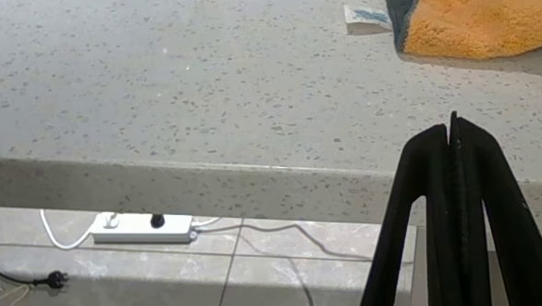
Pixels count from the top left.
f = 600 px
Depth reading at the spot at <20, 295>, in inches? A rough figure will do.
Answer: 56
The spot at <69, 225> closer than 40 inches to the lens? Yes or no?
Answer: No
What's the distance to the spot at <150, 12> from the camera position, in inches? A rough figure will do.
Answer: 17
how far apart the spot at <20, 295> and the spot at <301, 85>
I need it in inches. A rough figure will do.
Answer: 50
